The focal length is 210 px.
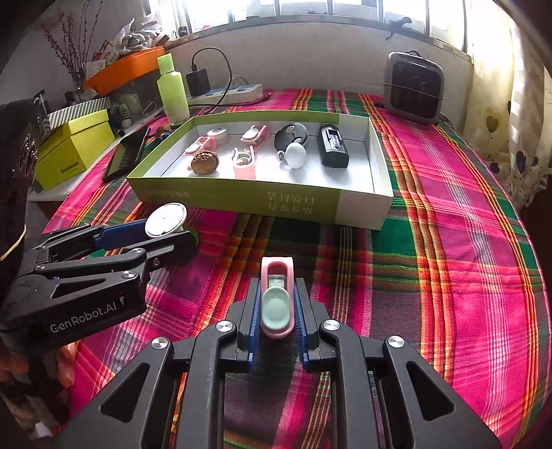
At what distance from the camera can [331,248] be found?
0.477ft

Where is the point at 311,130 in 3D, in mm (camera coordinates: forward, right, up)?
(241, 46, 126)

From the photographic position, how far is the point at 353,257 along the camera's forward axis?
138mm

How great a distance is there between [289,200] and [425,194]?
0.474 ft

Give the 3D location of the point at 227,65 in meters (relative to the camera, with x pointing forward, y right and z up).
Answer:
(0.477, -0.140, 0.494)

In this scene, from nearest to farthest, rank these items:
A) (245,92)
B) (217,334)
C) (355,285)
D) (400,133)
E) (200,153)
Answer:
1. (217,334)
2. (355,285)
3. (200,153)
4. (400,133)
5. (245,92)

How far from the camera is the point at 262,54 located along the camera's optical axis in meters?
0.440

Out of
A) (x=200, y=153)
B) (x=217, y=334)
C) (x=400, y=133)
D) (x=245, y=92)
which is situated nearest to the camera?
(x=217, y=334)

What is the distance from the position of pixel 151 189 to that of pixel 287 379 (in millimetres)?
193

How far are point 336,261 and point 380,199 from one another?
0.051 meters

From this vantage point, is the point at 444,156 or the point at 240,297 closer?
the point at 240,297

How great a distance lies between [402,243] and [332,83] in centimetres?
53.6

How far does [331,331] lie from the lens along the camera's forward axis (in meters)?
0.074

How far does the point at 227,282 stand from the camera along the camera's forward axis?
0.449 ft

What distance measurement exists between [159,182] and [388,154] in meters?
0.252

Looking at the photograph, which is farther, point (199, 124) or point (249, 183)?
point (199, 124)

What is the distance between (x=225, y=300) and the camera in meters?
0.129

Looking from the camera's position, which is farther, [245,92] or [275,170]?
[245,92]

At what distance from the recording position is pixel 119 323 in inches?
2.58

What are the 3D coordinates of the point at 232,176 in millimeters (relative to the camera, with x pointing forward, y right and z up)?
(209, -43, 56)

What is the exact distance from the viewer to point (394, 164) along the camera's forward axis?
0.205 m

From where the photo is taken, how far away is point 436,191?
0.573 feet

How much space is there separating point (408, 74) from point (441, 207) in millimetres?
272
